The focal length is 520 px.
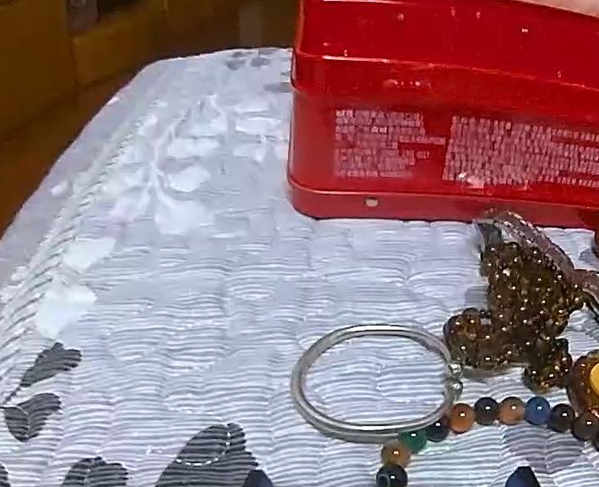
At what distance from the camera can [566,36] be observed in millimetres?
364

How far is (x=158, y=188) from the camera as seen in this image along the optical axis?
0.777 ft

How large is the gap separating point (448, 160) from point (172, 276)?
113 mm

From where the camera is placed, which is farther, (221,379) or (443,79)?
(443,79)

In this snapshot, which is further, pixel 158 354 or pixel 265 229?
pixel 265 229

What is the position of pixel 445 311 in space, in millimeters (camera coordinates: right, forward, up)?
(49, 169, -22)

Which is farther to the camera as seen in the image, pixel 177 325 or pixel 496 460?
pixel 177 325

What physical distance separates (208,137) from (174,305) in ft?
0.43

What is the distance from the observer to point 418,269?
189mm

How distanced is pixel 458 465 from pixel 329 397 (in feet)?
0.13

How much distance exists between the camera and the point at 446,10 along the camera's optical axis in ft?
1.19

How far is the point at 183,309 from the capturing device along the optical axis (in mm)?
173

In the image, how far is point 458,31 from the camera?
1.220ft

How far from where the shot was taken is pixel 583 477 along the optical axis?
0.380ft

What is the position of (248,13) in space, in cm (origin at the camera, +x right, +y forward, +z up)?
(-32.4, 272.4, 129.8)

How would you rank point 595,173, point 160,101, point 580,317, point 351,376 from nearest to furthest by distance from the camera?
point 351,376 → point 580,317 → point 595,173 → point 160,101

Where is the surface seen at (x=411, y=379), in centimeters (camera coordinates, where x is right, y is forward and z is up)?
(3.3, 14.6, -4.0)

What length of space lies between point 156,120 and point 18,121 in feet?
4.85

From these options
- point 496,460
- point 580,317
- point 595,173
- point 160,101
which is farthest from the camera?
point 160,101

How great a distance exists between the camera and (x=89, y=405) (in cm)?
14.1

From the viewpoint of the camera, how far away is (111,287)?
183 millimetres

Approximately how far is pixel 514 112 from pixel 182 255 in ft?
0.45

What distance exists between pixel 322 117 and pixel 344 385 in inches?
3.86
